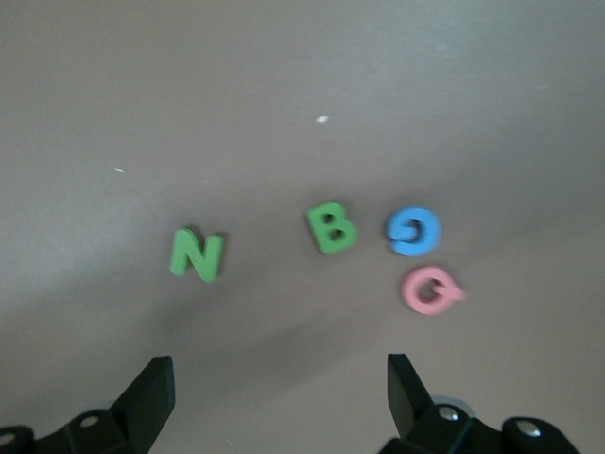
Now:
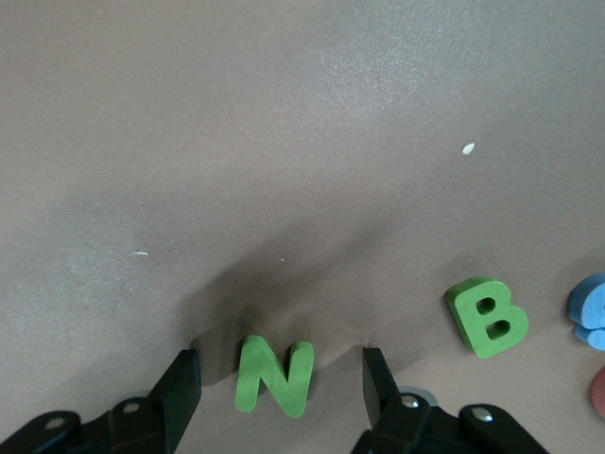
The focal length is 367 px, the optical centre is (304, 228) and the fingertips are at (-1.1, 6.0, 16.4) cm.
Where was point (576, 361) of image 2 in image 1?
[390, 264]
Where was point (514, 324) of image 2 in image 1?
[347, 233]
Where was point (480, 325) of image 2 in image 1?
[324, 231]
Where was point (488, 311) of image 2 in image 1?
[330, 222]
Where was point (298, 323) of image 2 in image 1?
[214, 224]
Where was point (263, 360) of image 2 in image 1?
[188, 243]
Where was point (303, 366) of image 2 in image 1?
[214, 249]
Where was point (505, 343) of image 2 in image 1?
[341, 245]
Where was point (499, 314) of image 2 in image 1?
[337, 225]
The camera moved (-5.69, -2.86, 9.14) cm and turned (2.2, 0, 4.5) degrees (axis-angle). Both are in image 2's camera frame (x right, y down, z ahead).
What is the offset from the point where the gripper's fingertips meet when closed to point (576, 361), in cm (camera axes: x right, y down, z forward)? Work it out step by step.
Match in image 1: (390, 264)
Lens distortion: small
Corrected for the turn = (390, 264) rotated by (-2.2, 0, -4.5) degrees = (393, 271)
Parallax in x = 393 − 576 = -183 px
Pixels from centre = 393 − 304 = 89 px
Depth = (focal length × move right − pixels from centre × move ahead) / parallax = (367 × (-5.69) − 89 × 9.14) / (-183) = (-2088.23 − 813.46) / (-183) = -2901.69 / (-183) = 15.9 cm
Right of the camera = (x − centre x) × depth / focal length = (576 − 304) × 15.9 / 367 = 11.8 cm
Down from the camera = (y − centre y) × depth / focal length = (361 − 228) × 15.9 / 367 = 5.8 cm
From the fingertips = (right, down, depth) − fingertips = (11.8, 5.8, 15.9) − (-1.1, 6.0, 16.4) = (12.9, -0.2, -0.5) cm
Between the fingers? no
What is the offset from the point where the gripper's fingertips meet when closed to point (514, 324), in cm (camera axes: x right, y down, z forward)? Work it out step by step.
Match in image 1: (347, 233)
Lens distortion: small
Corrected for the turn = (347, 233) rotated by (-2.2, 0, -4.5) degrees = (348, 244)
Parallax in x = 348 − 514 = -166 px
Pixels from centre = 348 − 304 = 44 px
Depth = (focal length × move right − pixels from centre × move ahead) / parallax = (367 × (-5.69) − 44 × 9.14) / (-166) = (-2088.23 − 402.16) / (-166) = -2490.39 / (-166) = 15.0 cm
Right of the camera = (x − centre x) × depth / focal length = (514 − 304) × 15.0 / 367 = 8.6 cm
Down from the camera = (y − centre y) × depth / focal length = (324 − 228) × 15.0 / 367 = 3.9 cm
From the fingertips = (right, down, depth) − fingertips = (8.6, 3.9, 15.0) − (-1.1, 6.0, 16.4) = (9.7, -2.1, -1.4) cm
Between the fingers? no
